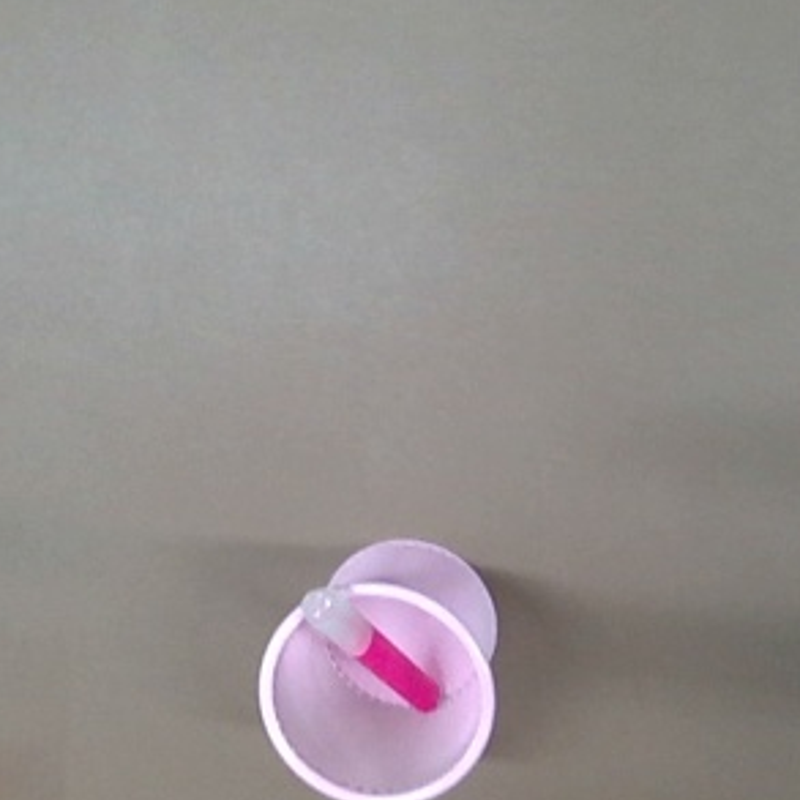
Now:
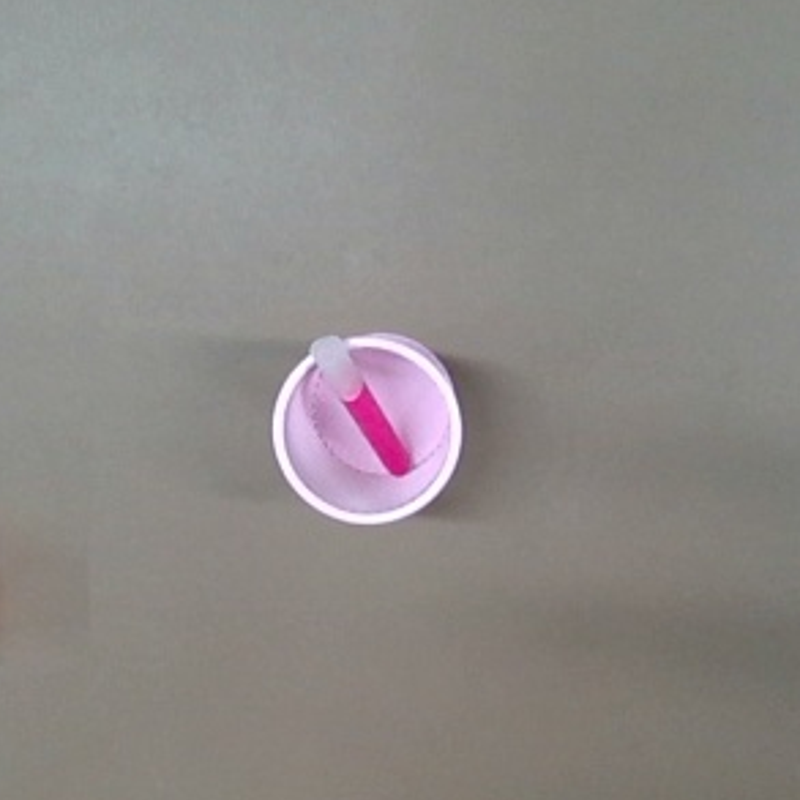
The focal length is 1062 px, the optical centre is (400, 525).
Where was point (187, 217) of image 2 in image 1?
[176, 399]
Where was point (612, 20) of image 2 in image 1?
[694, 168]
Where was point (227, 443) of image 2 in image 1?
[225, 662]
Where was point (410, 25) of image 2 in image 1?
[443, 176]
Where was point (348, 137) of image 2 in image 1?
[367, 309]
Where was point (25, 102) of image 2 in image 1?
out of view
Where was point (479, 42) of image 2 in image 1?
[527, 195]
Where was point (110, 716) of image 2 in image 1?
out of view
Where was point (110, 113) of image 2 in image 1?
[88, 279]
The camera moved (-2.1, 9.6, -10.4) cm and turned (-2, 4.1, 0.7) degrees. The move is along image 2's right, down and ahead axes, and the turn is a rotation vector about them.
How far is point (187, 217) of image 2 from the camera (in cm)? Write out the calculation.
In image 1: (176, 399)
Lens distortion: small
Corrected for the turn = (176, 399) rotated by (2, -4.1, -0.7) degrees = (92, 362)
Parallax in y = 362 − 217 = 145 px
Pixels from centre = 362 − 525 = -163 px
Depth = (focal length × move down − pixels from centre × move ahead) / parallax = (1062 × 9.6 − (-163) × (-10.4)) / 145 = (10195.2 − 1695.2) / 145 = 8500 / 145 = 58.6 cm
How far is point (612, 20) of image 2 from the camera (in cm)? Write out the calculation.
In image 1: (694, 168)
Lens distortion: small
Corrected for the turn = (694, 168) rotated by (2, -4.1, -0.7) degrees = (612, 130)
Parallax in y = 130 − 20 = 110 px
Pixels from centre = 130 − 525 = -395 px
Depth = (focal length × move down − pixels from centre × move ahead) / parallax = (1062 × 9.6 − (-395) × (-10.4)) / 110 = (10195.2 − 4108) / 110 = 6087.2 / 110 = 55.3 cm
